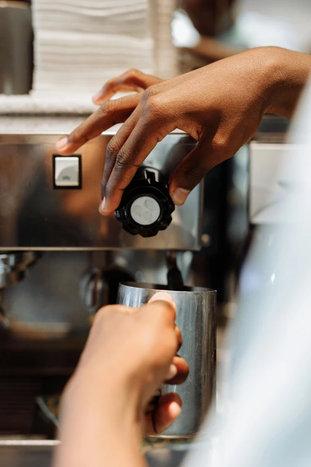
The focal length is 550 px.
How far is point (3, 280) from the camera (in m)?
0.55
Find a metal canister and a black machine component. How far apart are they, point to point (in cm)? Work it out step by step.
Metal canister: pixel (190, 349), depth ~ 42.3 cm
Black machine component: pixel (146, 204), depth ~ 45.1 cm
Gap in the image plane ~ 11.8 cm
Depth gap = 45.1 - 42.3 = 2.8 cm
Total distance = sqrt(gap in the image plane**2 + depth gap**2) = sqrt(11.8**2 + 2.8**2) = 12.1 cm
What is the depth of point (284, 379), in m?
0.51
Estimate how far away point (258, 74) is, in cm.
46.1
